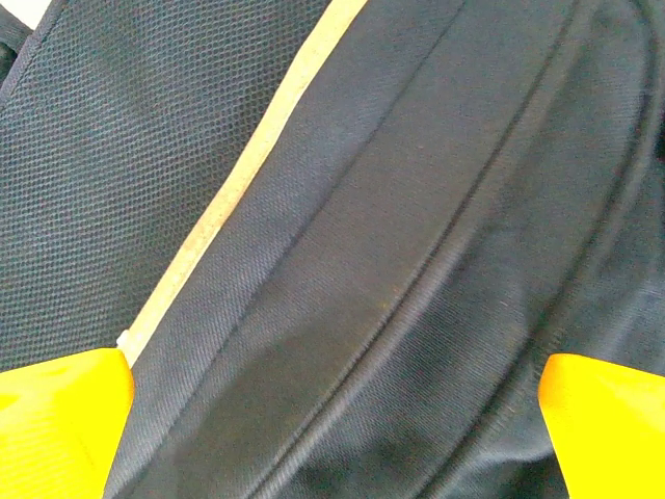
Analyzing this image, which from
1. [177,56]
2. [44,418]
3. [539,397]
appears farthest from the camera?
[177,56]

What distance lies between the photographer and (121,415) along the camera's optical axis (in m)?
0.09

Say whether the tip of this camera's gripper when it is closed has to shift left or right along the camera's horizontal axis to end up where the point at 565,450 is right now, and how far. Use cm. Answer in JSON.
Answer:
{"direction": "right", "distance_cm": 4.9}

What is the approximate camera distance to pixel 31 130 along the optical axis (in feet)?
0.50

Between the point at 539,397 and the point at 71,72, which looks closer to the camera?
the point at 539,397

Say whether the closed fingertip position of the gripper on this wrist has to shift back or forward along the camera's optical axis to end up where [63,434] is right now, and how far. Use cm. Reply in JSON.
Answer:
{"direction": "back", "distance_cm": 2.2}

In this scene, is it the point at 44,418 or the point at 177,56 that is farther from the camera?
the point at 177,56

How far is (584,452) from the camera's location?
80 mm

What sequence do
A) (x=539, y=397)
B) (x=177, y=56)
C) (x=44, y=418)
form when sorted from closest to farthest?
1. (x=44, y=418)
2. (x=539, y=397)
3. (x=177, y=56)

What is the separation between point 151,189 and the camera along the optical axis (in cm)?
13.6

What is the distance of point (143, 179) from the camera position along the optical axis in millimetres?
137

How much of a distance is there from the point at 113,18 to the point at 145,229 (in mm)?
77

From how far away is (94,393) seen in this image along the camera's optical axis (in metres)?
0.08

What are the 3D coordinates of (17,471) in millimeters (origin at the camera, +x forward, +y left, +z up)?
(64, 50, -35)

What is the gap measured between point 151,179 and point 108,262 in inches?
1.25

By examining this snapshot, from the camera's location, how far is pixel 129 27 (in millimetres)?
141

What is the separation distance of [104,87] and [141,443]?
121 mm

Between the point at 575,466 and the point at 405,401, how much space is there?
0.145 ft

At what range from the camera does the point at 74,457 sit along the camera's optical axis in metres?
0.08

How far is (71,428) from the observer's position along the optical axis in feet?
0.25

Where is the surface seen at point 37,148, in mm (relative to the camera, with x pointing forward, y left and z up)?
(150, 110, 37)

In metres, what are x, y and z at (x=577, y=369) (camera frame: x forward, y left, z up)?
(0.082, -0.050, -0.025)

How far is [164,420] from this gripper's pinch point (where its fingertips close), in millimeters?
61

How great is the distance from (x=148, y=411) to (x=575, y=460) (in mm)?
113

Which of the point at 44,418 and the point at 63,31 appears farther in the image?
the point at 63,31

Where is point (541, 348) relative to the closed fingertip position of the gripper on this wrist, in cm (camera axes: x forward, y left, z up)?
(1.6, -5.7, 0.2)
